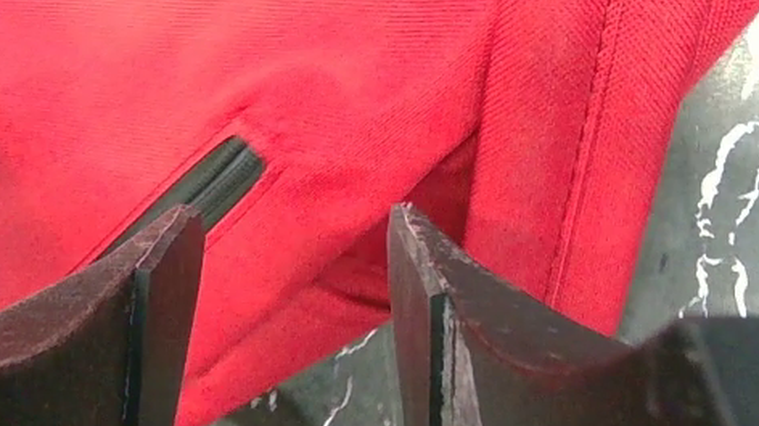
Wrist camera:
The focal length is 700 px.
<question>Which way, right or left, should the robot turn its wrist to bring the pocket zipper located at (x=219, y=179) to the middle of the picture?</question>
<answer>Left.</answer>
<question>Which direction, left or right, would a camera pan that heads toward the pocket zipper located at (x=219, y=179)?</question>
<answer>Left.</answer>
